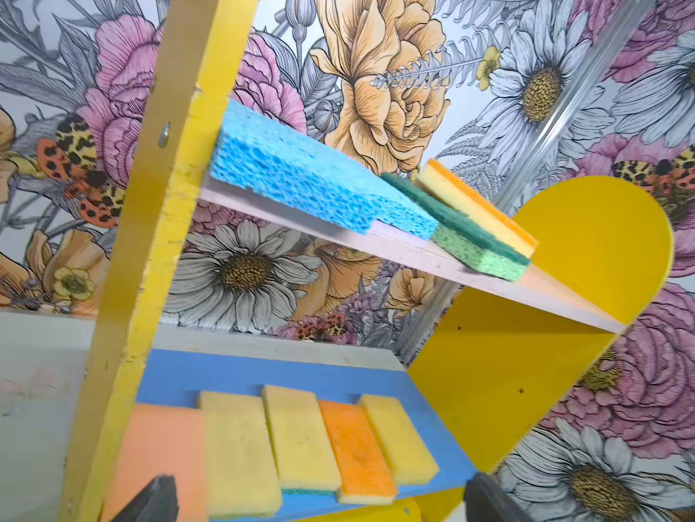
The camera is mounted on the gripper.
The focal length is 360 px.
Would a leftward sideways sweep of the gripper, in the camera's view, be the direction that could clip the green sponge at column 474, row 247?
No.
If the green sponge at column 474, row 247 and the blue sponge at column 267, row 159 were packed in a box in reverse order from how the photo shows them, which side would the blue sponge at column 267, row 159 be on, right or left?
Right.
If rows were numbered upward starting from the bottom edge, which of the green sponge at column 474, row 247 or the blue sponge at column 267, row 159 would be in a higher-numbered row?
The blue sponge.
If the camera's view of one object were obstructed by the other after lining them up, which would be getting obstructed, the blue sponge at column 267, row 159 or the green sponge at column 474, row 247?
The green sponge.
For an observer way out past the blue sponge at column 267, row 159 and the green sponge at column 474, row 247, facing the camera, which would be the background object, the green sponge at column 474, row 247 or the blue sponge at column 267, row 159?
The blue sponge.
